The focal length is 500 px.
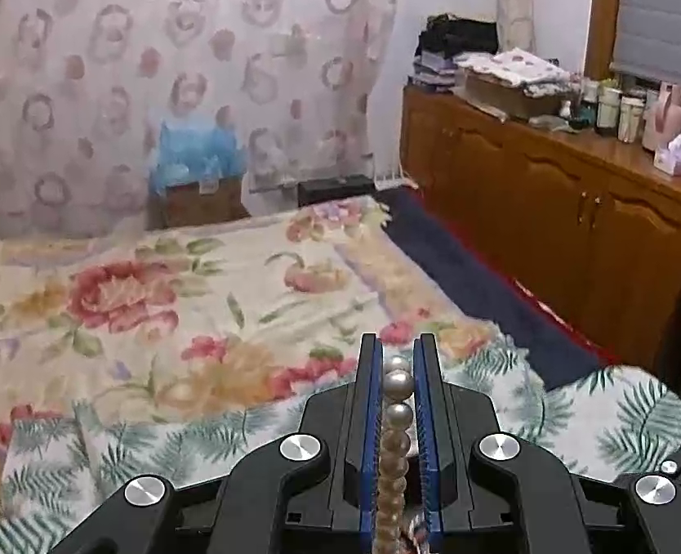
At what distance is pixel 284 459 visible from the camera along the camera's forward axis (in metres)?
0.08

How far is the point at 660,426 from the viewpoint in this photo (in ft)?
1.36

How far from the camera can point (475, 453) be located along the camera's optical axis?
79mm

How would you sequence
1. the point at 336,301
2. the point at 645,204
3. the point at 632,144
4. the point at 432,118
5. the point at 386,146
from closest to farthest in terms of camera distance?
the point at 336,301
the point at 645,204
the point at 632,144
the point at 432,118
the point at 386,146

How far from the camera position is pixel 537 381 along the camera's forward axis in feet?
2.84

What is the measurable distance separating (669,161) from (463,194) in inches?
36.35

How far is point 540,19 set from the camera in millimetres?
1864

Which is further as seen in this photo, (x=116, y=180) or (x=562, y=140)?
(x=116, y=180)

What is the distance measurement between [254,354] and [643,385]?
68.6cm

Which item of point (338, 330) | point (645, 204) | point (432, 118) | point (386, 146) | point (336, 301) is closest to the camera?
point (338, 330)

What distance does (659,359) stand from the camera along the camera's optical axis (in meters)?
1.32

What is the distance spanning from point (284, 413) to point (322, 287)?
0.42 m

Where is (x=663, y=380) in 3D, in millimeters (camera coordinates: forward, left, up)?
(1392, -1050, -372)

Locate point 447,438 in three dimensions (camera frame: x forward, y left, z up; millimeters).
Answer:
(85, -18, -29)

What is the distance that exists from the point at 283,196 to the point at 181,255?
101.9 centimetres

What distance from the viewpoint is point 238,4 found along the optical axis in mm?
1762

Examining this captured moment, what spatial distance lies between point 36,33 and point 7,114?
1.066 feet

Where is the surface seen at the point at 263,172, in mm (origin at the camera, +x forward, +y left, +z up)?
(2127, 339, 447)

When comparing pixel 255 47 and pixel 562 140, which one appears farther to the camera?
pixel 255 47

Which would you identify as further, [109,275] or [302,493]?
[109,275]

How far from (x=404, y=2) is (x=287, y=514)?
233.4 centimetres

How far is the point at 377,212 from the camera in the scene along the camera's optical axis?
1494 mm

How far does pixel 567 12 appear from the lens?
172.8 cm
